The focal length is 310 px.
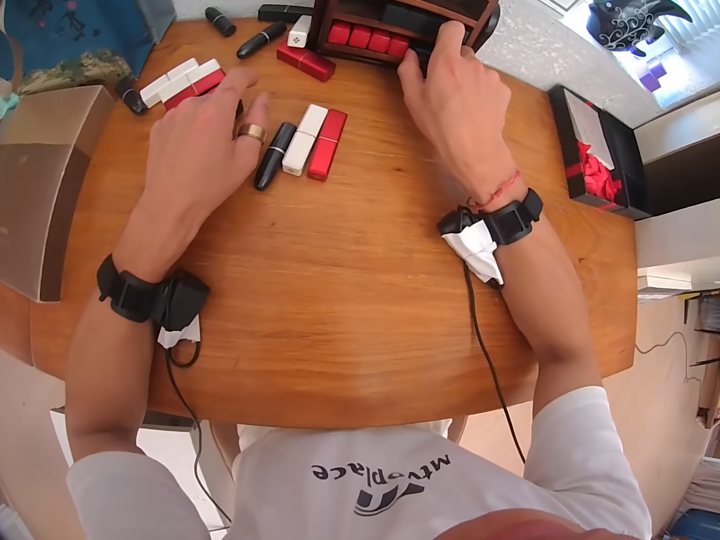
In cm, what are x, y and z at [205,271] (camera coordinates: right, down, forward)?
(-14.9, 0.3, 26.9)

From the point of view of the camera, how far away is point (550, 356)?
27.4 cm

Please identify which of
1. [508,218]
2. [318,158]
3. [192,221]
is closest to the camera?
[192,221]

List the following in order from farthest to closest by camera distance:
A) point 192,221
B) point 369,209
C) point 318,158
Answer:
point 369,209
point 318,158
point 192,221

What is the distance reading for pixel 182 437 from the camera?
1.373ft

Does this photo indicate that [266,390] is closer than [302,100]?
Yes

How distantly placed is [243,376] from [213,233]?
140 mm

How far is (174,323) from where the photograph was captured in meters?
0.222

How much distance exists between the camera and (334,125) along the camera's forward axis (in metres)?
0.284

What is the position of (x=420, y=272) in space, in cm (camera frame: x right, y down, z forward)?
(6.2, 0.3, 31.4)

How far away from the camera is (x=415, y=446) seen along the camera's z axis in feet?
0.942

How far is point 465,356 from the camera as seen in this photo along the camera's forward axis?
1.049 feet

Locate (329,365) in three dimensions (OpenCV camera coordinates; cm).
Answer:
(-3.1, 9.3, 28.7)

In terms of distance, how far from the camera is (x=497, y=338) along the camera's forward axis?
324mm

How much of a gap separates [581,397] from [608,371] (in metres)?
0.296

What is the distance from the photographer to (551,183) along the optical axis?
36.7 cm

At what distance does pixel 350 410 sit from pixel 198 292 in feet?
0.600

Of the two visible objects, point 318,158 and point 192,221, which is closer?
point 192,221

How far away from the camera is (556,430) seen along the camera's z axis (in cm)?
20.9

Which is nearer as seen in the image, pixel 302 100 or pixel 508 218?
pixel 508 218

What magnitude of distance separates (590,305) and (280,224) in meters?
0.461

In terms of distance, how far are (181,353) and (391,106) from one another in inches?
13.69

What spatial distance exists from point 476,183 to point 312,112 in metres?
0.176
